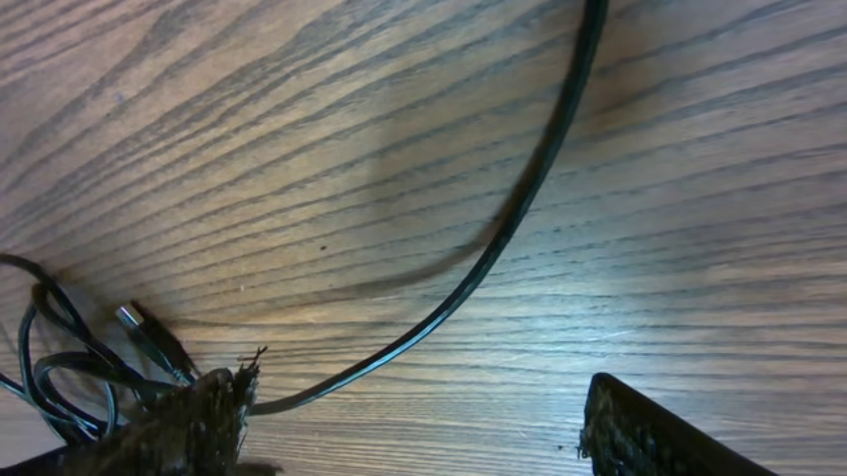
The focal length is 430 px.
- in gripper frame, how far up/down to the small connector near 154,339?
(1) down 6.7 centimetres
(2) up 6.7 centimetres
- 1
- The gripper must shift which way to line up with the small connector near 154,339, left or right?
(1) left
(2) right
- 1
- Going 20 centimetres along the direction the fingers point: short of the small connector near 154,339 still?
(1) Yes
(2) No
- 2
